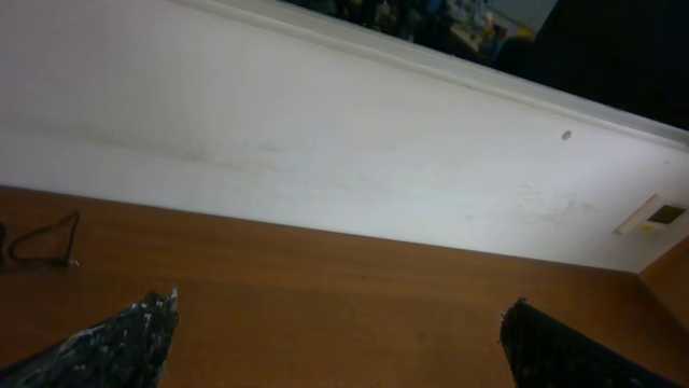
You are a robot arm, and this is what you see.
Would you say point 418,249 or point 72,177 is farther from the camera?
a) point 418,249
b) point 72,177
a) point 418,249
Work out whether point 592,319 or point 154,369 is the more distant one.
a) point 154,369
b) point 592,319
b) point 592,319
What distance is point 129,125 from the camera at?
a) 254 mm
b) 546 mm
b) 546 mm
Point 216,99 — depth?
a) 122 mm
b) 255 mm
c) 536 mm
c) 536 mm
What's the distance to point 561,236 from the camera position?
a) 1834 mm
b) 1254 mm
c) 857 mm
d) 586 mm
c) 857 mm
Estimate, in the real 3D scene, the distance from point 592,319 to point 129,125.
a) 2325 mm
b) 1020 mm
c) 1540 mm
b) 1020 mm
